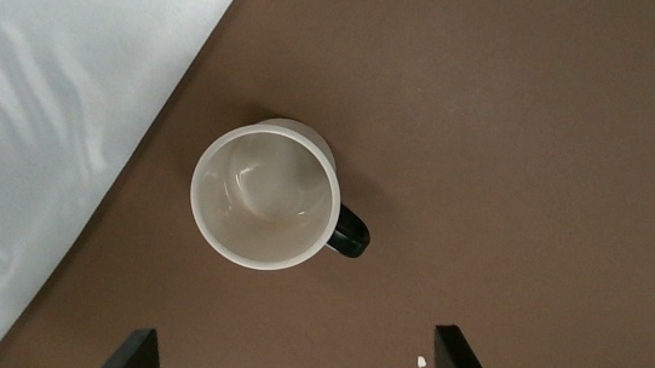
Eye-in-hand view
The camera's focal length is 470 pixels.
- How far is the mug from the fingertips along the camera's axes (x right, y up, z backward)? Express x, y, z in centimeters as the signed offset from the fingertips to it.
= (-3.9, 3.8, -21.3)
